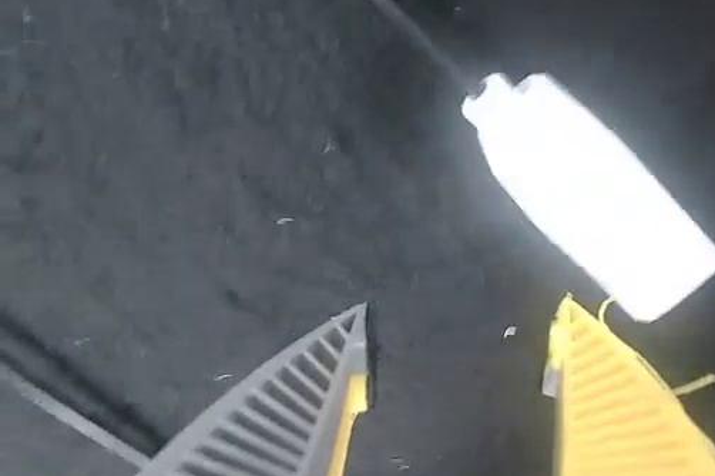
In this image, the depth of the white outlet socket block at (590, 194) is roughly 0.150 m.
The span of the white outlet socket block at (590, 194) from edge to edge is 0.028 m.
